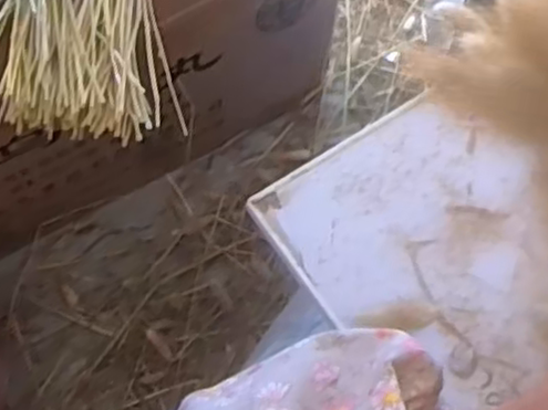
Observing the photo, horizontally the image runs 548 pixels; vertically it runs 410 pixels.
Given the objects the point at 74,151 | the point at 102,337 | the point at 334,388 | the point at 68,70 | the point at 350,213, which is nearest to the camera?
the point at 334,388

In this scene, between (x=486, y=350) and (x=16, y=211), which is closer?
(x=486, y=350)

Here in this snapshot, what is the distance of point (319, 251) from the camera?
21.12 inches

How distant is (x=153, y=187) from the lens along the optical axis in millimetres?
1039

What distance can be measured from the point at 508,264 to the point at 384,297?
3.46 inches

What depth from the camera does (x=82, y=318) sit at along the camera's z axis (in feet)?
3.196

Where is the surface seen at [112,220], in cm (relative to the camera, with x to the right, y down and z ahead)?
(-22.1, 2.1, 103.6)

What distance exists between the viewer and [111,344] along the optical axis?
3.144ft

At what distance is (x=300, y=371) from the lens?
0.350 m

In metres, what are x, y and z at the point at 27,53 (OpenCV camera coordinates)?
(-0.150, -0.092, 0.458)

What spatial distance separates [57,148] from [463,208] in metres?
0.472

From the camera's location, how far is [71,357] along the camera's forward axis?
0.945m

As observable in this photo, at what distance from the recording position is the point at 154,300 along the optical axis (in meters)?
0.983

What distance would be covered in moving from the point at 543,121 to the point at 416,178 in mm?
284

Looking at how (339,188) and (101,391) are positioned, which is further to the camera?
(101,391)

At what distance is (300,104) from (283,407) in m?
0.776

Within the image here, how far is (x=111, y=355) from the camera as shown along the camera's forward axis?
95.0 cm

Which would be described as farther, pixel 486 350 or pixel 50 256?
pixel 50 256

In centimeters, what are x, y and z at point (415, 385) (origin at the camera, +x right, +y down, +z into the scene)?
(6.2, 8.0, 34.4)

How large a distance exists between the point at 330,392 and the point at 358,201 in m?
0.219

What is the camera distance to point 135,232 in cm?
102.3

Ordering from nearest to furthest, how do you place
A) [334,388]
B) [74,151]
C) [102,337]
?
[334,388], [74,151], [102,337]

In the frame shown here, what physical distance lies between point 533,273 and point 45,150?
523 millimetres
